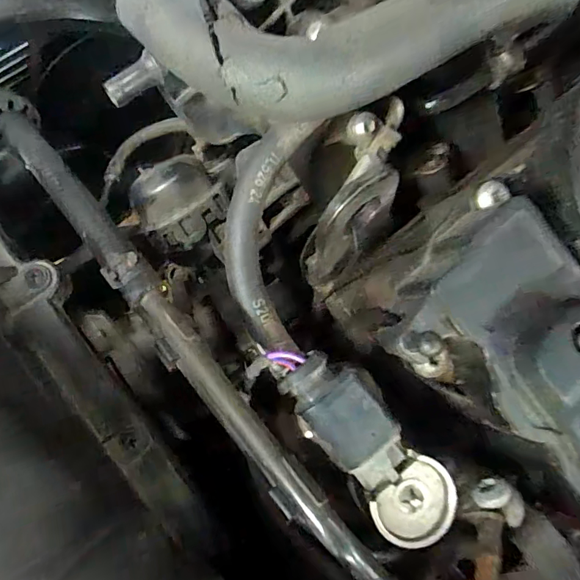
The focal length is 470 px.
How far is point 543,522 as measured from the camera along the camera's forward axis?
6.33 inches

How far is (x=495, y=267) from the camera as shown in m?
0.158

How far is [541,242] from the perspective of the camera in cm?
16.0

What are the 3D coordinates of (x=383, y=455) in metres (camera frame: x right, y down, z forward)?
(0.029, 0.052, 0.154)

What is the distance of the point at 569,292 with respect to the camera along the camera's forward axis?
16.0 centimetres

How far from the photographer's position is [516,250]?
15.9 centimetres

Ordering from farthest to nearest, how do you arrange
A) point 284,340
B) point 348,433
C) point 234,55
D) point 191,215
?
point 191,215, point 284,340, point 234,55, point 348,433

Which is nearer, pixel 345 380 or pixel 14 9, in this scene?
pixel 345 380

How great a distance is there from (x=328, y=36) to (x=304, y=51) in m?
0.011

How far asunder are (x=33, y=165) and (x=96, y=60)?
216mm

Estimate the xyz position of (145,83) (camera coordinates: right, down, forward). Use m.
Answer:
(-0.069, -0.099, 0.216)

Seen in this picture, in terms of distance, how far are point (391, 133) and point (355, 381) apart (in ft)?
0.445

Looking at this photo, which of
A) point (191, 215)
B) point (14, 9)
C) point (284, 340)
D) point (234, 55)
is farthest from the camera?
point (14, 9)

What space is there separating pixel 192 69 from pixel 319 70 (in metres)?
0.051

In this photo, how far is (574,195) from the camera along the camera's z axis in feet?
0.529

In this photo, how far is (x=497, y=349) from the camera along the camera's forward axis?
154mm

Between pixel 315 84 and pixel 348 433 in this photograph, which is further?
pixel 315 84

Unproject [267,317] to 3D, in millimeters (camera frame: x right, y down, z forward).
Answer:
(-10, 11, 197)

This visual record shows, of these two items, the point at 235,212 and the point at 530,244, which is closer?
the point at 530,244

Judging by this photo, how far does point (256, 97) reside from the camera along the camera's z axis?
17.9cm

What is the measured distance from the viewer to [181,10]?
17.6cm

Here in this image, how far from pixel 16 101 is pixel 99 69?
0.544 ft

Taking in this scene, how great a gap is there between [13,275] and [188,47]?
0.400 feet
